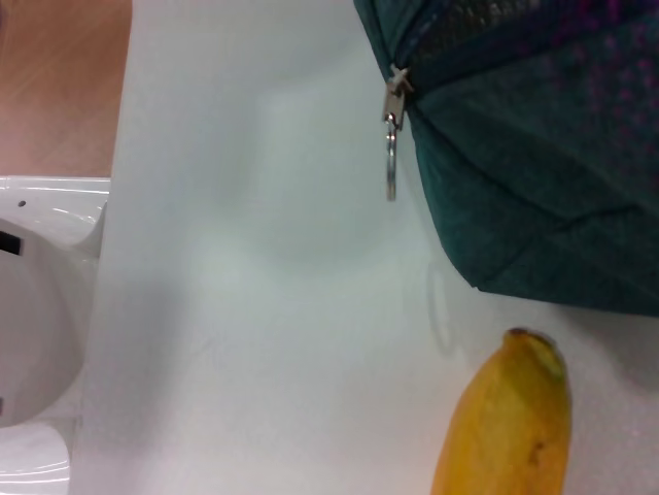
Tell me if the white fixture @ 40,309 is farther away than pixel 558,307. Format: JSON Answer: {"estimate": true}
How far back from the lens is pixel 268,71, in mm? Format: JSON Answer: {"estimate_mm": 251}
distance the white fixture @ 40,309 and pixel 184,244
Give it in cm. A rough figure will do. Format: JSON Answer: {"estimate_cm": 51}
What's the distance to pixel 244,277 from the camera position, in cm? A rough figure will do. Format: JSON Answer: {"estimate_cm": 24}
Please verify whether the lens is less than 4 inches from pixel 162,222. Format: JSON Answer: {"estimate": false}
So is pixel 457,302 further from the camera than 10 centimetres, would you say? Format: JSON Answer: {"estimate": true}
